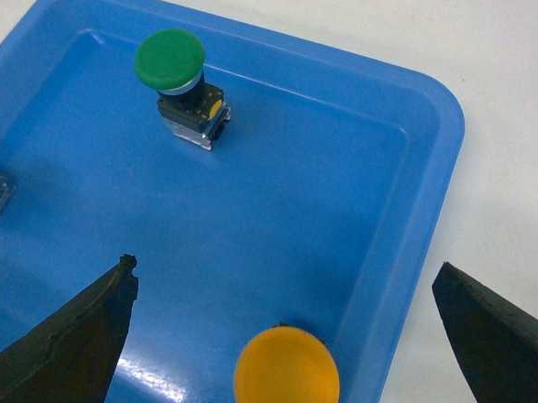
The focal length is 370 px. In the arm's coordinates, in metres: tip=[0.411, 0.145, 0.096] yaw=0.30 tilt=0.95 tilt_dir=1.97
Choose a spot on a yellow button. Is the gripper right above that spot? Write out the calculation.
Yellow button: at (284, 366)
Going straight down, the gripper lands at: (298, 318)
Offset right in the image ≈ -0.004 m
Offset up in the image ≈ -0.024 m
Image right, in the arm's axes = (cos(yaw), sin(yaw)) = (cos(0.30), sin(0.30)) = (0.955, 0.296)
Image up, in the arm's axes = (-sin(yaw), cos(yaw)) = (-0.296, 0.955)
Move = offset right × image right + offset up × image up = -0.004 × (0.955, 0.296) + (-0.024) × (-0.296, 0.955) = (0.003, -0.024) m
Target = tip + move = (0.411, 0.145) + (0.003, -0.024) = (0.414, 0.121) m
Length of the move = √(0.003² + (-0.024)²) = 0.024 m
Lined up (within 0.02 m)? 0.024 ≥ 0.02, so no
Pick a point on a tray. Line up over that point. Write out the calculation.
Tray: at (298, 223)
Going straight down, the gripper lands at: (298, 318)
Offset right in the image ≈ 0.001 m
Offset up in the image ≈ 0.056 m
Image right, in the arm's axes = (cos(yaw), sin(yaw)) = (cos(0.30), sin(0.30)) = (0.955, 0.296)
Image up, in the arm's axes = (-sin(yaw), cos(yaw)) = (-0.296, 0.955)
Move = offset right × image right + offset up × image up = 0.001 × (0.955, 0.296) + 0.056 × (-0.296, 0.955) = (-0.016, 0.054) m
Target = tip + move = (0.411, 0.145) + (-0.016, 0.054) = (0.395, 0.199) m
Length of the move = √((-0.016)² + 0.054²) = 0.056 m
Lined up before moving (within 0.02 m)? 0.056 ≥ 0.02, so no
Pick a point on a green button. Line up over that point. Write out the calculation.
Green button: at (170, 57)
Going straight down, the gripper lands at: (298, 318)
Offset right in the image ≈ -0.061 m
Offset up in the image ≈ 0.124 m
Image right, in the arm's axes = (cos(yaw), sin(yaw)) = (cos(0.30), sin(0.30)) = (0.955, 0.296)
Image up, in the arm's axes = (-sin(yaw), cos(yaw)) = (-0.296, 0.955)
Move = offset right × image right + offset up × image up = -0.061 × (0.955, 0.296) + 0.124 × (-0.296, 0.955) = (-0.095, 0.100) m
Target = tip + move = (0.411, 0.145) + (-0.095, 0.100) = (0.316, 0.245) m
Length of the move = √((-0.095)² + 0.100²) = 0.138 m
Lined up before moving (within 0.02 m)? 0.138 ≥ 0.02, so no
